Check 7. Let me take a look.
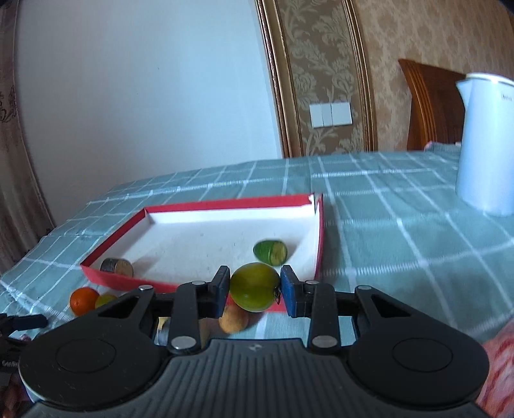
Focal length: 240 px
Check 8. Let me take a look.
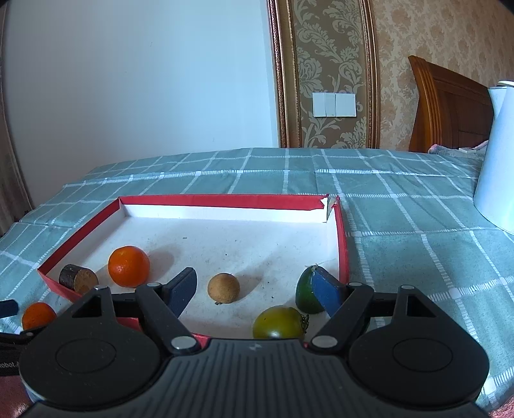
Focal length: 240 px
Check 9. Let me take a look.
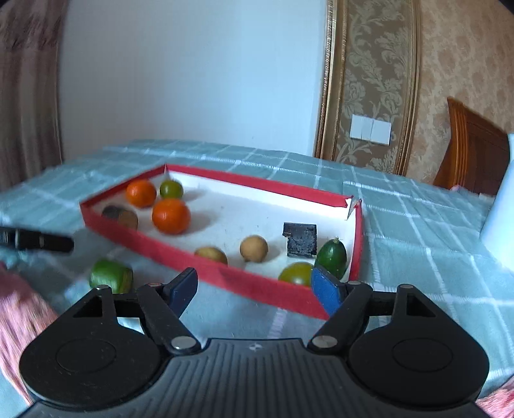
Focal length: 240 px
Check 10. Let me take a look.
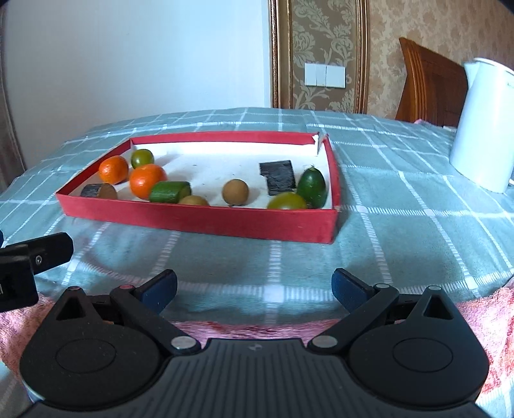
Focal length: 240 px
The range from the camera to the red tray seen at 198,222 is eight inches.
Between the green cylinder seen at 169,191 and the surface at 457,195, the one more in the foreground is the green cylinder seen at 169,191.
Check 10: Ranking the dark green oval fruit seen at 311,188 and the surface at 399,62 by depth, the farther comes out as the surface at 399,62.
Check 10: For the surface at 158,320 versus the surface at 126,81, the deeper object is the surface at 126,81.
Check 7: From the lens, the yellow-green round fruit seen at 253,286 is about five inches away.
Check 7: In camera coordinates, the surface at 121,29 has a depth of twenty-seven inches.
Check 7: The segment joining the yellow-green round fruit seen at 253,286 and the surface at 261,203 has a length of ten inches.
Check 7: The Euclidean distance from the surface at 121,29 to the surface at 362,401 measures forty-eight inches.
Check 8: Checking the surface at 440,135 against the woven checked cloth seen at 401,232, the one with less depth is the woven checked cloth seen at 401,232.
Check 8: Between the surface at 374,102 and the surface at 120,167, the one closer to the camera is the surface at 120,167.
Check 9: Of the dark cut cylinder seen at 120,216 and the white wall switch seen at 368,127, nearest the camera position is the dark cut cylinder.
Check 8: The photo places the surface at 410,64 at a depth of twenty-nine inches.
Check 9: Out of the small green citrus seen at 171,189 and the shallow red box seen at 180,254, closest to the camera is the shallow red box.
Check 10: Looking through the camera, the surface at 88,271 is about seven inches away.
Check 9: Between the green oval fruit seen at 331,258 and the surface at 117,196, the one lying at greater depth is the surface at 117,196.
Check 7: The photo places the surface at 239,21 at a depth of twenty-nine inches.
